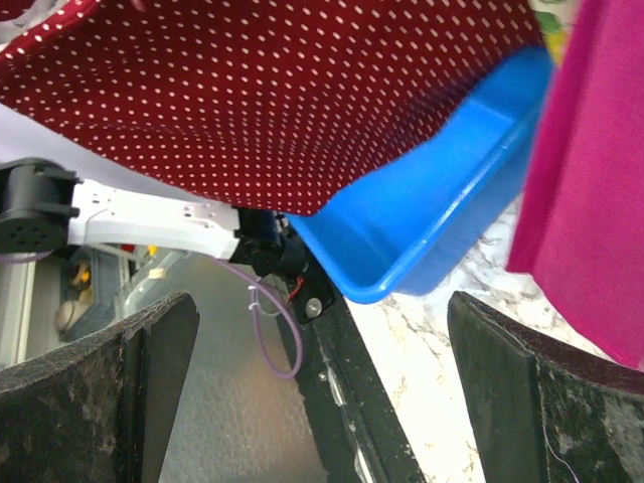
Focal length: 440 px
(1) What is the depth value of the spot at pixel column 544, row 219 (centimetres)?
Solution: Around 22.4cm.
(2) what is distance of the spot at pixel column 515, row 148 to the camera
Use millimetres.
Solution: Its depth is about 401mm.
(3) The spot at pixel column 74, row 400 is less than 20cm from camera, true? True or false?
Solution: true
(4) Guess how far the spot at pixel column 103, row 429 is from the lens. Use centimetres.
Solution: That's 9.1cm.
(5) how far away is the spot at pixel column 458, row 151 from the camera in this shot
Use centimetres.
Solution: Around 57.5cm.
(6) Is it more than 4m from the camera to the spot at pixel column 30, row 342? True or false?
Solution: false
